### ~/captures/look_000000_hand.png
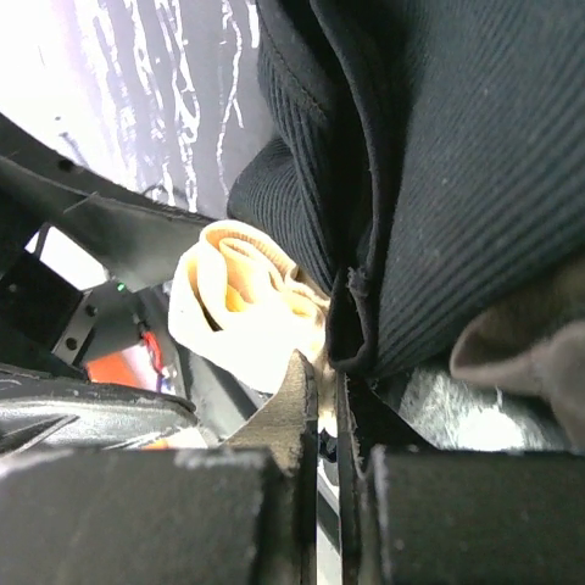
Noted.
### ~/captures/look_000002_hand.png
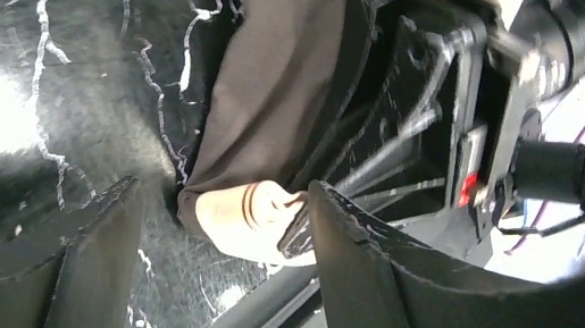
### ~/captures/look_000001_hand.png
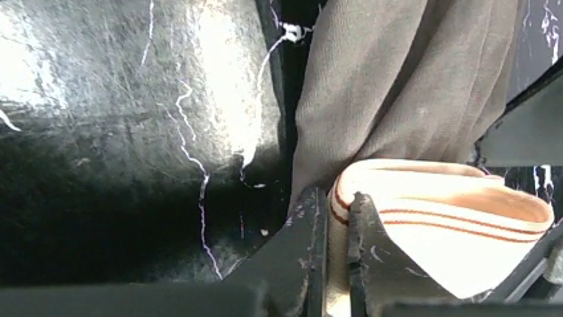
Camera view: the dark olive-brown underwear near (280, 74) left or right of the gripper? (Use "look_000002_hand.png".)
right
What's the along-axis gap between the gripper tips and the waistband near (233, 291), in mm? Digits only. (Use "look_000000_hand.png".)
11
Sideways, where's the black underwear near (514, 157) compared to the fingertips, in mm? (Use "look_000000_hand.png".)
28 right
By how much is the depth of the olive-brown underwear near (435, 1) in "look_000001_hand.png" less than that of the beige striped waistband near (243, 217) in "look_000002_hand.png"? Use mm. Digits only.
29
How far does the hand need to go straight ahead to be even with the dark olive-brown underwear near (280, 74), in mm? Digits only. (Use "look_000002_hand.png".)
84
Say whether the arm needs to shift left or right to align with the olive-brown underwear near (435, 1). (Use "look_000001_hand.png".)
right
